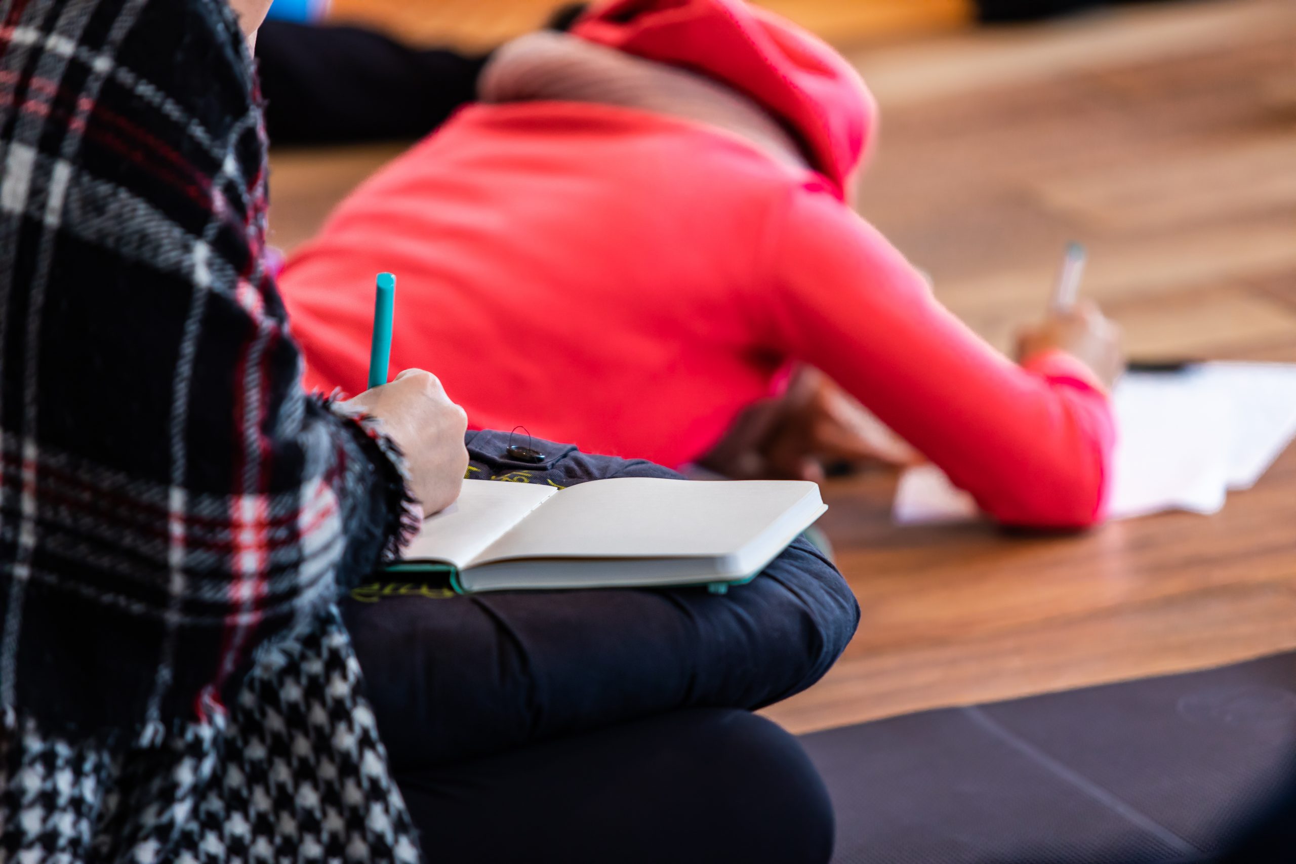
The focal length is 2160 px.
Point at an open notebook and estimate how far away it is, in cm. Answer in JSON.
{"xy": [611, 531], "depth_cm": 116.4}
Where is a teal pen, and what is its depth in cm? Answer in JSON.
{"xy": [381, 329], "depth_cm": 125.8}
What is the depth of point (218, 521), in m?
1.054
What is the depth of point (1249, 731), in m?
1.513
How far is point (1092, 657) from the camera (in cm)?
166.6
